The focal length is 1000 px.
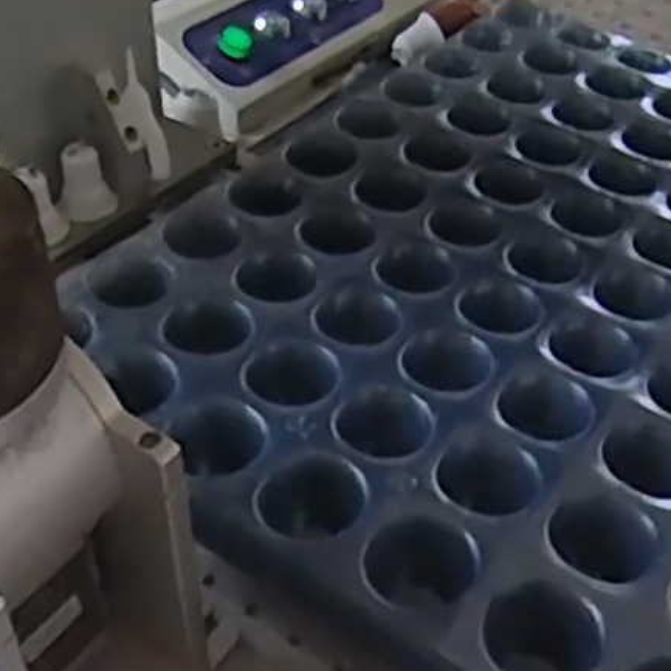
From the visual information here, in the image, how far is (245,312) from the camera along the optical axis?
517 mm

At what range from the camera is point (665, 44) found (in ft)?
5.99

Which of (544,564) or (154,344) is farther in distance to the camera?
(154,344)

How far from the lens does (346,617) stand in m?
0.40

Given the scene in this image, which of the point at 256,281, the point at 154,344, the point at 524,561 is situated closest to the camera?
the point at 524,561

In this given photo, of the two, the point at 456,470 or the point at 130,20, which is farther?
the point at 130,20

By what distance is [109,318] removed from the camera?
0.50 metres

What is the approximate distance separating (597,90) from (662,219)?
151mm

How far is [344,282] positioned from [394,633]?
209 mm

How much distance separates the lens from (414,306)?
521mm

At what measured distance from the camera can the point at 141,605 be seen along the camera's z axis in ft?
1.43

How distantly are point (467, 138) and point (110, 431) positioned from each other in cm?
38.8

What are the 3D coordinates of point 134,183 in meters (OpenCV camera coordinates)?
(-0.122, -0.093, 0.609)

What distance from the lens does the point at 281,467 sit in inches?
17.20

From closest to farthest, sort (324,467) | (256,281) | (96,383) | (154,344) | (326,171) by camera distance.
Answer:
(96,383) < (324,467) < (154,344) < (256,281) < (326,171)

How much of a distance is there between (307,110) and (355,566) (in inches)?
19.94

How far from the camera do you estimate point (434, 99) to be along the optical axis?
693 mm

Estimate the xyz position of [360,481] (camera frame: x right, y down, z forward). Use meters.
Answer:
(0.011, 0.061, 0.431)

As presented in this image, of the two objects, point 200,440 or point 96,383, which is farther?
point 200,440

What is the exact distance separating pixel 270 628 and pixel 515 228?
0.26m

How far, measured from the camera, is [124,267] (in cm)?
54.1

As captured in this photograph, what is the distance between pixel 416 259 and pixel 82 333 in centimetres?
18.7

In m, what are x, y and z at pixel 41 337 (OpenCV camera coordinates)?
(-0.087, 0.000, 0.303)
